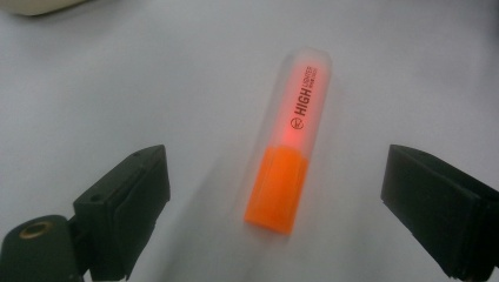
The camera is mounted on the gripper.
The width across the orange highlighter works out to 24 mm.
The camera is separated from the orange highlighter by 123 mm.
